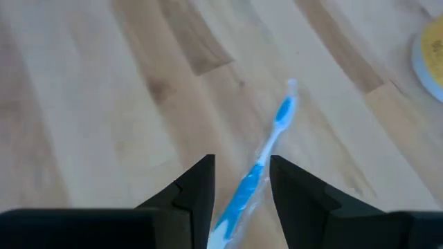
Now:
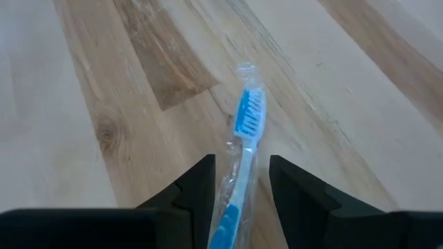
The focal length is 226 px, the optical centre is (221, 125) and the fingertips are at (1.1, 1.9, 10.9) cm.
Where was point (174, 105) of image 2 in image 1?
[203, 73]
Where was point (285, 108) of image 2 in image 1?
[276, 78]
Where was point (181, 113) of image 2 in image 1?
[209, 78]
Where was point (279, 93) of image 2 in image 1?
[273, 69]
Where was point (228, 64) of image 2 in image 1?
[240, 48]
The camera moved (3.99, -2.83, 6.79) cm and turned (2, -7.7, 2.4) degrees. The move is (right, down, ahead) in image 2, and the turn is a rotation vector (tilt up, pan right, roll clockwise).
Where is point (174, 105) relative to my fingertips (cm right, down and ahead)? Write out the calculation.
In image 1: (203, 73)
Lens distortion: small
With the camera's turn undone = (203, 73) rotated by (-2, 7.7, -2.4) degrees = (231, 82)
Parallax in x = 231 - 174 = 57 px
Pixels from centre = 231 - 221 = 10 px
Depth = (focal length * move right - pixels from centre * move ahead) / parallax = (226 * 3.99 - 10 * 6.79) / 57 = (901.74 - 67.9) / 57 = 833.84 / 57 = 14.6 cm
Right of the camera = (x - centre x) * depth / focal length = (174 - 221) * 14.6 / 226 = -3.0 cm
Down from the camera = (y - centre y) * depth / focal length = (105 - 125) * 14.6 / 226 = -1.3 cm
From the fingertips = (right, down, depth) - fingertips = (-3.0, -1.3, 14.6) - (1.1, 1.9, 10.9) = (-4.1, -3.2, 3.7) cm
Would the fingertips close on that exact spot? no
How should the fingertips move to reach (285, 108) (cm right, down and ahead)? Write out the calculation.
In image 1: (276, 78)
Lens distortion: small
With the camera's turn undone = (276, 78) rotated by (-2, 7.7, -2.4) degrees = (307, 81)
Parallax in y = 81 - 108 = -27 px
Pixels from centre = 81 - 125 = -44 px
Depth = (focal length * move down - pixels from centre * move ahead) / parallax = (226 * (-2.83) - (-44) * 6.79) / (-27) = (-639.58 - (-298.76)) / (-27) = -340.82 / (-27) = 12.6 cm
Right of the camera = (x - centre x) * depth / focal length = (285 - 221) * 12.6 / 226 = 3.6 cm
Down from the camera = (y - centre y) * depth / focal length = (108 - 125) * 12.6 / 226 = -0.9 cm
From the fingertips = (right, down, depth) - fingertips = (3.6, -0.9, 12.6) - (1.1, 1.9, 10.9) = (2.5, -2.8, 1.7) cm
Would the fingertips close on that exact spot? no
